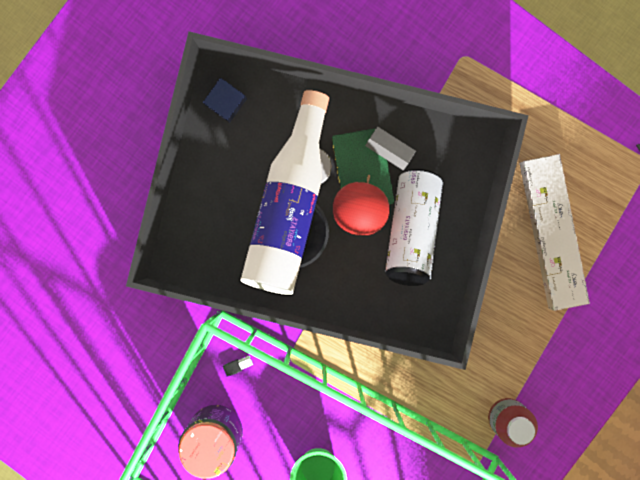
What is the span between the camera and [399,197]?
1439 mm

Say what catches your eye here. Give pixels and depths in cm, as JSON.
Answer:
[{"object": "bottle", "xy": [513, 422], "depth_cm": 138.8}, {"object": "cube", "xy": [225, 100], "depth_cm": 145.0}]

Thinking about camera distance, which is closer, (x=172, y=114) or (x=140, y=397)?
(x=172, y=114)

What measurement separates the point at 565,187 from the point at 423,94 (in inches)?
8.78

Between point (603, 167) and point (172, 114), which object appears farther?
point (603, 167)

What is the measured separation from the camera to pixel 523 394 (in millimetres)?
1494

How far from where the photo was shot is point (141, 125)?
1.49 m

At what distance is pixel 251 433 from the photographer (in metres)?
1.49

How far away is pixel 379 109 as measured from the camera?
4.878 ft

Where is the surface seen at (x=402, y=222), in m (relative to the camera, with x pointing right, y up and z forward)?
(0.097, 0.021, 1.418)

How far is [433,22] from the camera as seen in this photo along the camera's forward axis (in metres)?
1.49

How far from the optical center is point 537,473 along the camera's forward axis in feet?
4.91

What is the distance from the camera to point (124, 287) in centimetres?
149.3

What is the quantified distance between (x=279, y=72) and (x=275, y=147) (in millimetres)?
93

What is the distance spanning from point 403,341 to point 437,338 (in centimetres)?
4.2

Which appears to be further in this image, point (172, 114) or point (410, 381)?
point (410, 381)

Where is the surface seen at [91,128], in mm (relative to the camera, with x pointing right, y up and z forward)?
(-284, 139, 1491)

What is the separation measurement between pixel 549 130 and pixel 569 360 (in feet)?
0.94
